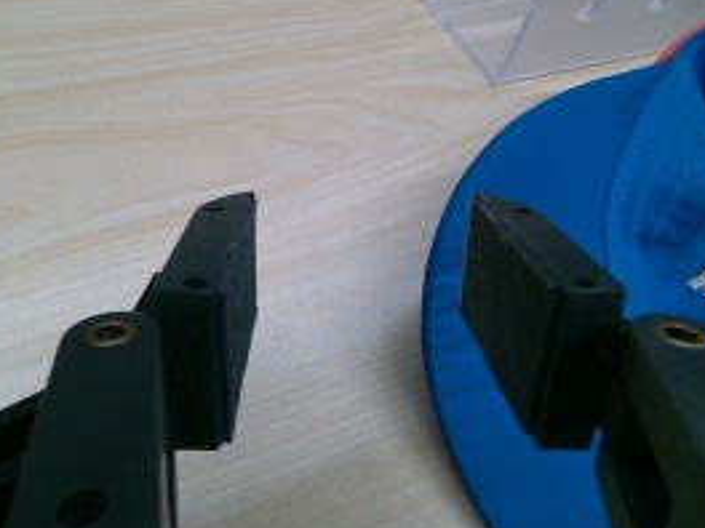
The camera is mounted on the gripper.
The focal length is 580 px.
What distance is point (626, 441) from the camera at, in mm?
74 mm.
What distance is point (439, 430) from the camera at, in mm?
155 mm.
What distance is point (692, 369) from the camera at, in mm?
67 mm.
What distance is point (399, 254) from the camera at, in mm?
184 mm.
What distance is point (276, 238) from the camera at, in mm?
179 mm.
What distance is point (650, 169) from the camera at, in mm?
181 mm.
